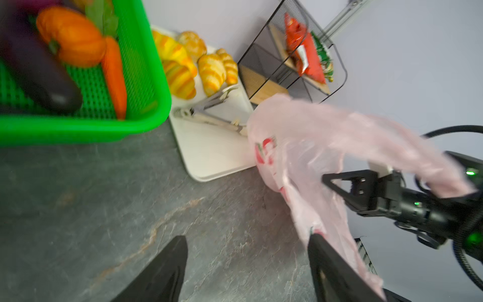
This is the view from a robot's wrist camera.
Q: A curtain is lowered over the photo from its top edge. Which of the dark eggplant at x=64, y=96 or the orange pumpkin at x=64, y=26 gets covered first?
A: the orange pumpkin
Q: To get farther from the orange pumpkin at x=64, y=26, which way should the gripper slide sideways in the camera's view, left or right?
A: right
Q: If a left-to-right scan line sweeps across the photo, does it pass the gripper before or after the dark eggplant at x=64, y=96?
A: after
